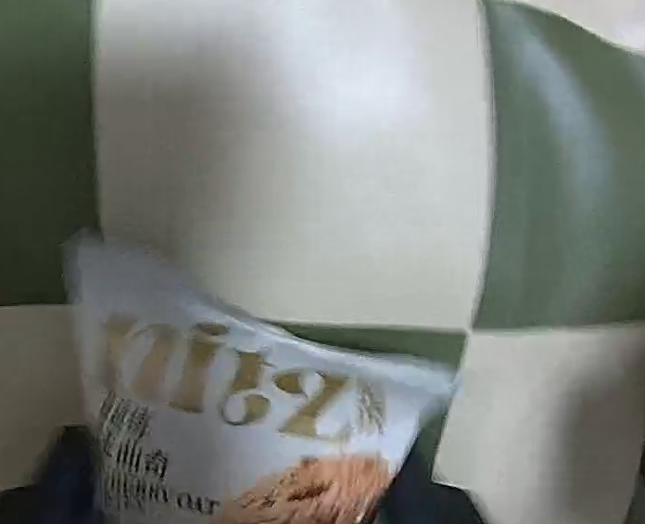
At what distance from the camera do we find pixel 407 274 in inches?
4.56

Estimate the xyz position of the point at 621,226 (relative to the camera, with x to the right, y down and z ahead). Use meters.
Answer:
(0.076, -0.009, 0.130)

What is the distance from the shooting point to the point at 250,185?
10.4cm

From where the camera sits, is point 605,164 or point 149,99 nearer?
point 149,99

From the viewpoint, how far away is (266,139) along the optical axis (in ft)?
0.339

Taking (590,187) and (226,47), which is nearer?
(226,47)

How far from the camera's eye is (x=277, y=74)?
0.335ft

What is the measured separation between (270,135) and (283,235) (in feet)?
0.061

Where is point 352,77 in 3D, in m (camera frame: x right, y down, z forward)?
(0.007, -0.035, 0.106)

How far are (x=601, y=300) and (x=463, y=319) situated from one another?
1.66 inches

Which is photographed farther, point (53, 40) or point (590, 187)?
point (590, 187)

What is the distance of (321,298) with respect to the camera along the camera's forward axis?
0.111 meters

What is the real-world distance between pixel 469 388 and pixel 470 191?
0.140 ft

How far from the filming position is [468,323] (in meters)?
0.122

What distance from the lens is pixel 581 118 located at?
4.85 inches

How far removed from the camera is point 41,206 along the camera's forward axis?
3.68 inches
